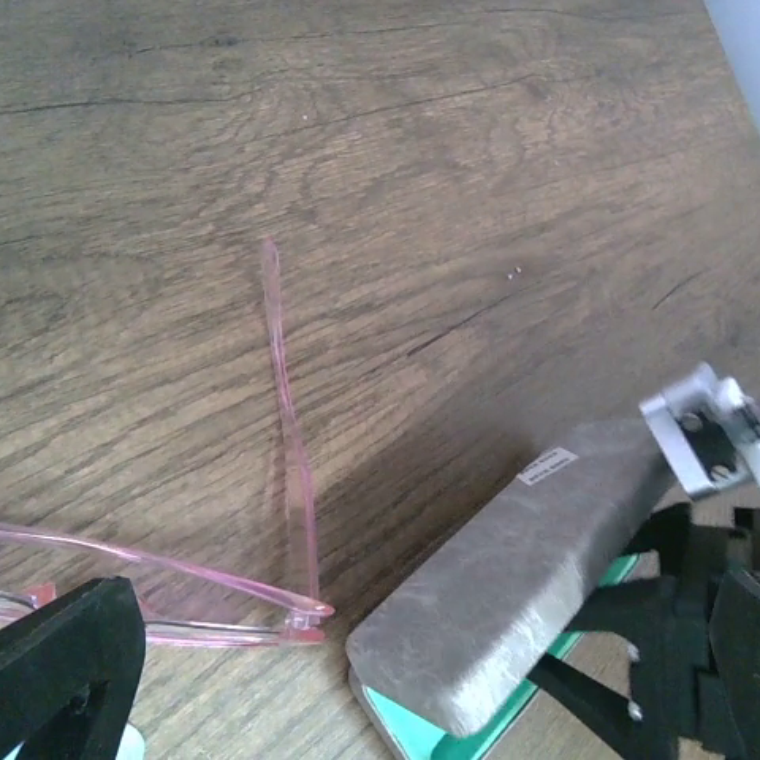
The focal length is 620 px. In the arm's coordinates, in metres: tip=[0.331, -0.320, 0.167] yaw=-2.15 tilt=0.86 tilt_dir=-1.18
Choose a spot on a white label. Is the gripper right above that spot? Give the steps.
White label: at (553, 459)
Going straight down, the gripper lands at: (190, 568)
Gap right in the image ≈ 0.147 m
Gap up in the image ≈ 0.044 m
Image right, in the arm's axes = (cos(yaw), sin(yaw)) = (cos(-2.15), sin(-2.15)) = (-0.547, -0.837)
Image up, in the arm's axes = (-sin(yaw), cos(yaw)) = (0.837, -0.547)
Move = gap right * image right + gap up * image up = 0.147 * (-0.547, -0.837) + 0.044 * (0.837, -0.547) = (-0.044, -0.147) m
New position = tip + move = (0.331, -0.320) + (-0.044, -0.147) = (0.287, -0.467) m
Distance to move = sqrt((-0.044)^2 + (-0.147)^2) = 0.153 m
Lined up (within 0.02 m)? 0.153 >= 0.02, so no
